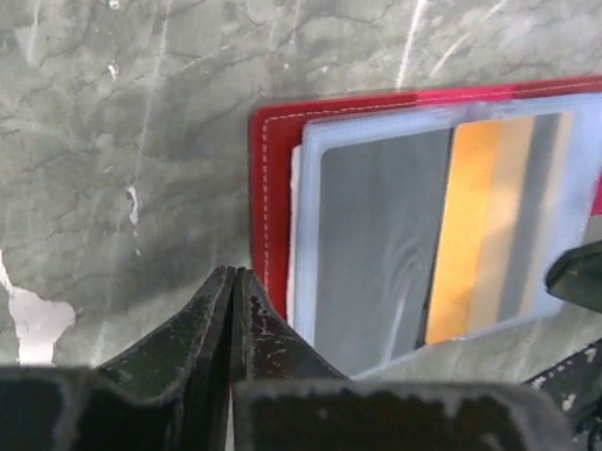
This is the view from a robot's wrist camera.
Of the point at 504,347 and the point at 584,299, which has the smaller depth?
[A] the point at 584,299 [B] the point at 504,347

A

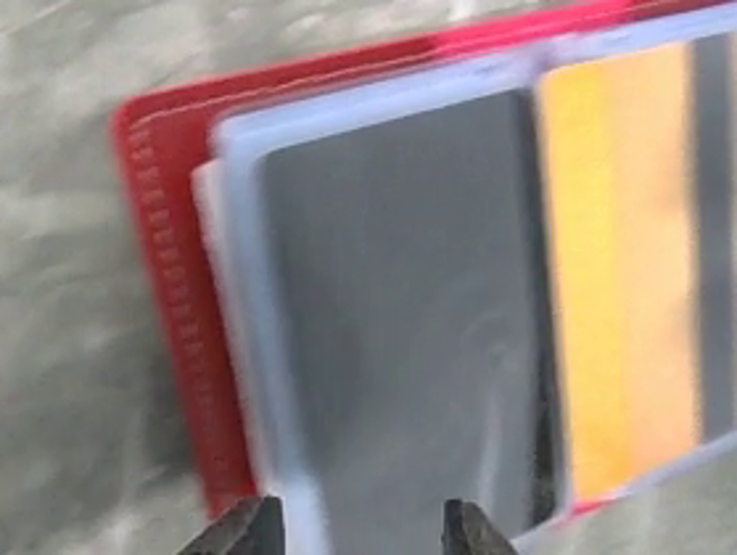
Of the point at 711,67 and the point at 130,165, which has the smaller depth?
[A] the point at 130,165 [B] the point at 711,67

A

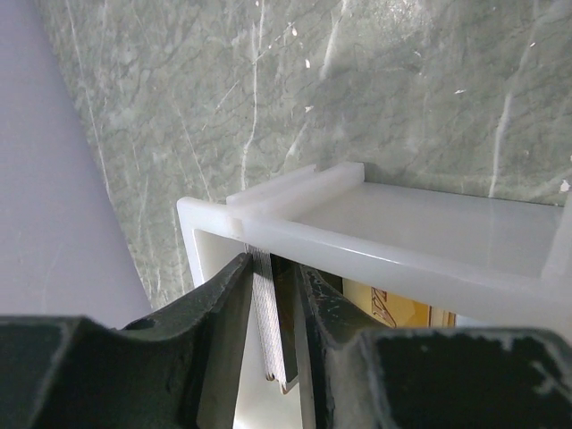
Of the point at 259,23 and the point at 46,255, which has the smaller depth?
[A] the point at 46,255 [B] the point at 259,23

B

